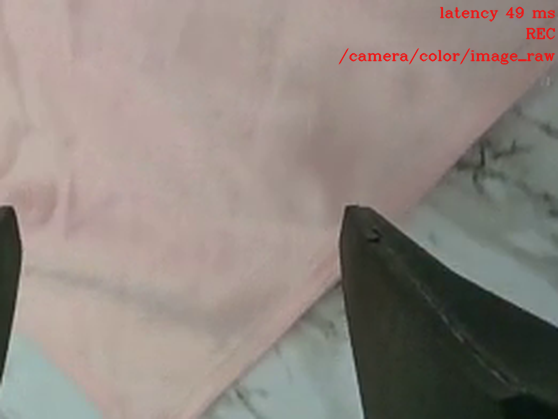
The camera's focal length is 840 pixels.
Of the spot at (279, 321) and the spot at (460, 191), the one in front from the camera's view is the spot at (460, 191).
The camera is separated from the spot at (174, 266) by 11 inches.
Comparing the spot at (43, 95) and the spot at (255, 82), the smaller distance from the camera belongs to the spot at (255, 82).
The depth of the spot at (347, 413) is 11 inches.
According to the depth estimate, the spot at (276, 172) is 9 inches from the camera.
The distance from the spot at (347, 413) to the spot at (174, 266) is 3 inches.
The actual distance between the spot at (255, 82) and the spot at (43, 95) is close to 3 inches.
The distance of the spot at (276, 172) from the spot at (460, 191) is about 2 inches.
